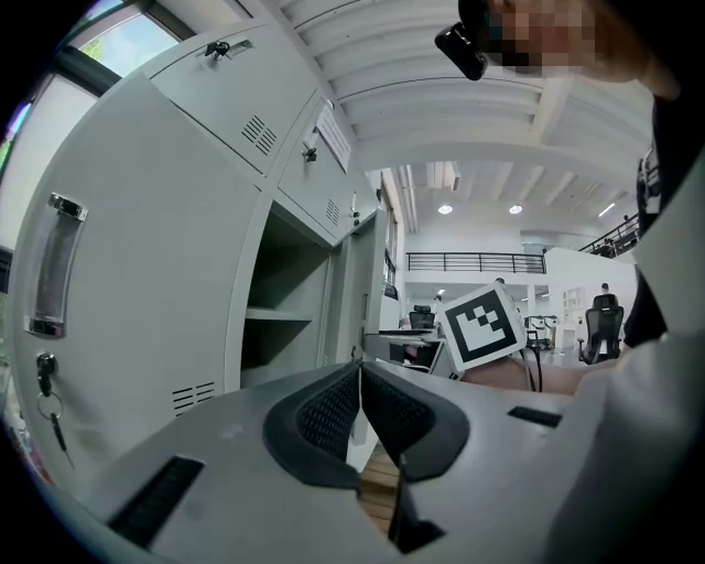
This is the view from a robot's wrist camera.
Measured in 3D, the distance from the spot at pixel x=327, y=316 to the spot at pixel x=483, y=243 is 7057 mm.
Taking depth into account, the spot at pixel x=236, y=191 and the spot at pixel x=223, y=269 are 121 mm apart.
Looking at the spot at pixel x=223, y=269 and the spot at pixel x=483, y=243, what sits nearer the lens is the spot at pixel x=223, y=269.
